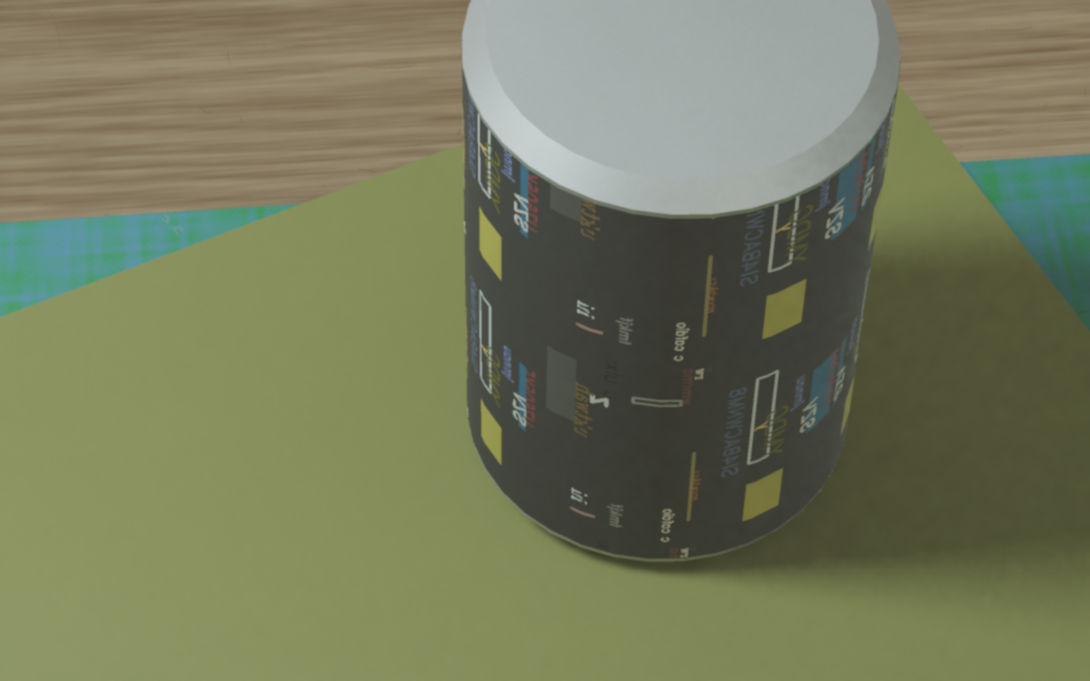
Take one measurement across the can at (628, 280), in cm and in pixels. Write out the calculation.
True size ≈ 7.2 cm
Opposite edges: (465, 280), (868, 280)
Apparent size = 868 − 465 = 403 px
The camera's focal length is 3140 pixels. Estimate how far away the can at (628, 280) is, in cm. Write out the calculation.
Depth = focal length × true size ÷ apparent size = 3140 × 7.2 ÷ 403 = 56.1 cm
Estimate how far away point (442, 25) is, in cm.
168.4
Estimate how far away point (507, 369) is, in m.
0.564
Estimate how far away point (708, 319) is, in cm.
53.0
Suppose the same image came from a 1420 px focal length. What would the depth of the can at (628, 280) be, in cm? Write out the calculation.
Depth = focal length × true size ÷ apparent size = 1420 × 7.2 ÷ 403 = 25.4 cm
